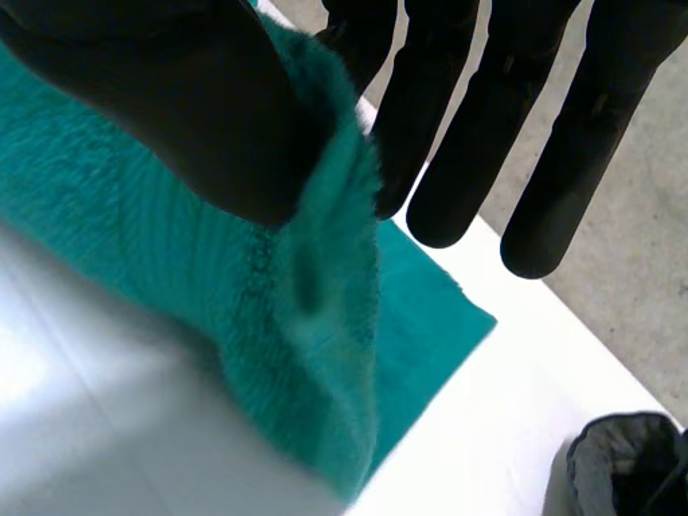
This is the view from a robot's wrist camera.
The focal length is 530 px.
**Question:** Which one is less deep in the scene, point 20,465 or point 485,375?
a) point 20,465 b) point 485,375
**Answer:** a

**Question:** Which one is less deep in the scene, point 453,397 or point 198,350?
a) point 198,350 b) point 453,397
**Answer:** a

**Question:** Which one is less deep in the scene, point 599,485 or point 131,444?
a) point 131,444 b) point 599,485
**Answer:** a

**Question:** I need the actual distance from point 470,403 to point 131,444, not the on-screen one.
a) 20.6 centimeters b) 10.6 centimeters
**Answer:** a

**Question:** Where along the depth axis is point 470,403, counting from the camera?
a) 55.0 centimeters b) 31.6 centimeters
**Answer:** b

